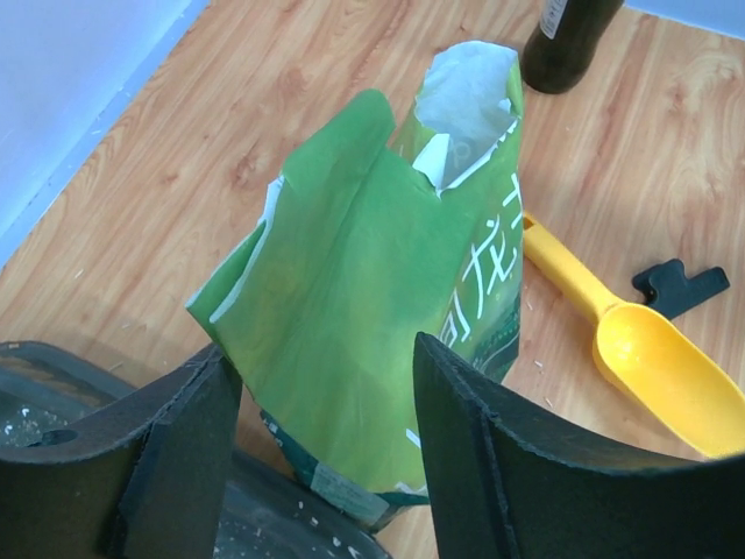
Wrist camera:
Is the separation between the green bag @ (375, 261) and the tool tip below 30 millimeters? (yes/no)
no
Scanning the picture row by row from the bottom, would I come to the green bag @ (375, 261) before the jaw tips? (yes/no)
no
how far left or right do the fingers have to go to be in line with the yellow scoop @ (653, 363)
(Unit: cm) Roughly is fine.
24 centimeters right
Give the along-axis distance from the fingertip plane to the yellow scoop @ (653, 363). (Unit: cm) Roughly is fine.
10 centimeters
